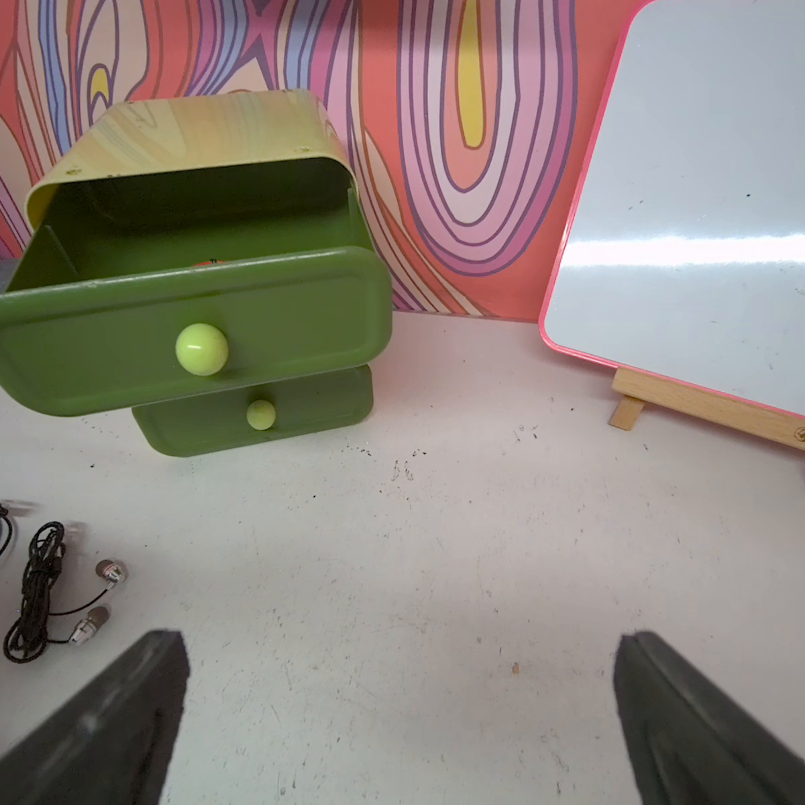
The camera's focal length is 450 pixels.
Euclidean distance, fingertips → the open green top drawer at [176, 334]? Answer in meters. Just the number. 0.202
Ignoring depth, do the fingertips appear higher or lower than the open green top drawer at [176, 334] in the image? lower
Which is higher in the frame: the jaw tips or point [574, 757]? the jaw tips
